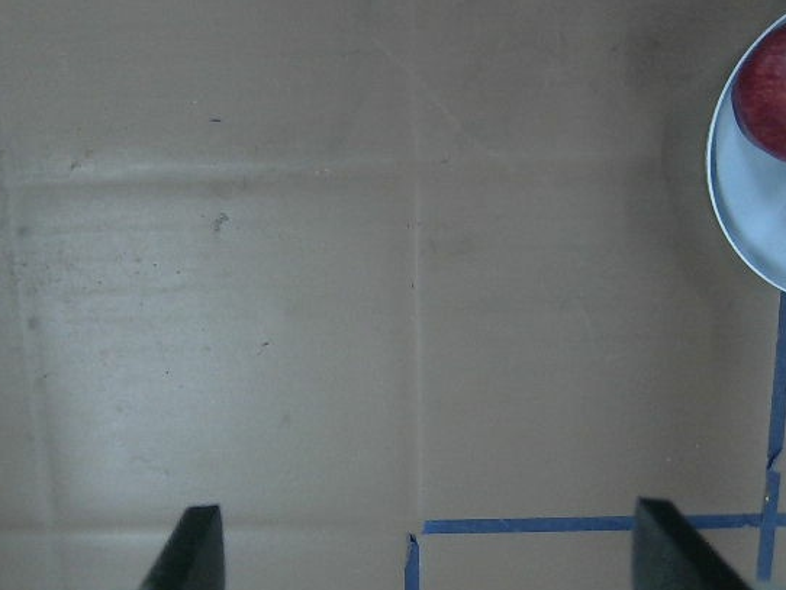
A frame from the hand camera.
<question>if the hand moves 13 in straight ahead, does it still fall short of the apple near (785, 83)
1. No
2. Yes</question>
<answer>1</answer>
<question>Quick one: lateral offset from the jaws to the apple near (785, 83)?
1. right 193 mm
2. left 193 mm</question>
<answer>1</answer>
